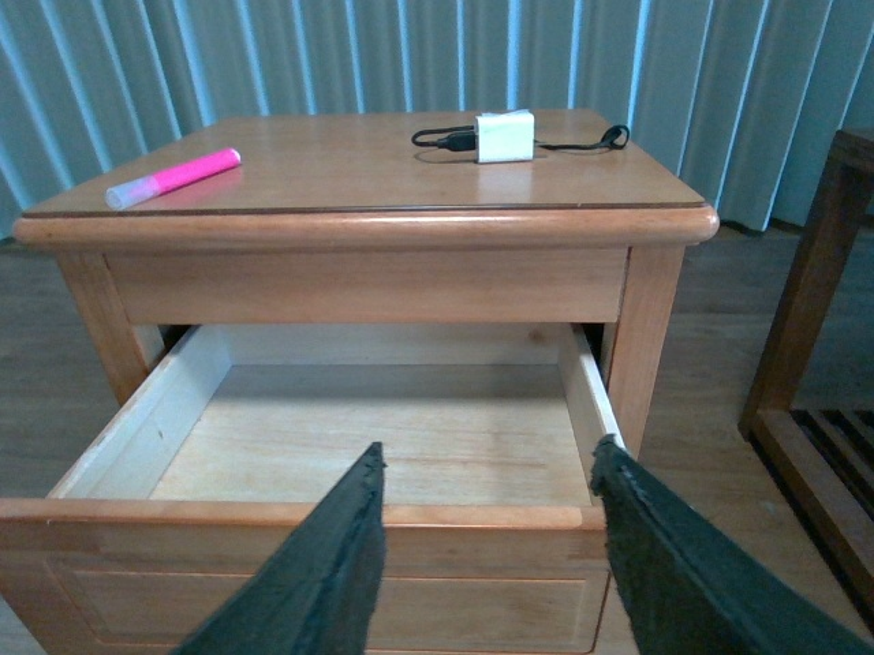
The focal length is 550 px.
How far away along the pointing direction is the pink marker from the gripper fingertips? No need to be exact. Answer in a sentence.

That'd be 30 centimeters.

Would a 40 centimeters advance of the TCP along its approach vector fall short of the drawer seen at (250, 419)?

no

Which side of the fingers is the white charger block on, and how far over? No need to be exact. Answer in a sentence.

That's 5 centimeters right.

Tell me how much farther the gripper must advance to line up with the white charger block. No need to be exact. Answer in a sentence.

That'd be 39 centimeters.

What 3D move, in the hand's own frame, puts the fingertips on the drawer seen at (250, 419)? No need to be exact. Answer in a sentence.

It's 18 centimeters left, 24 centimeters down and 31 centimeters forward in the gripper's frame.

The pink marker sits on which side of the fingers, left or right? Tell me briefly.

Going by the photo, left.

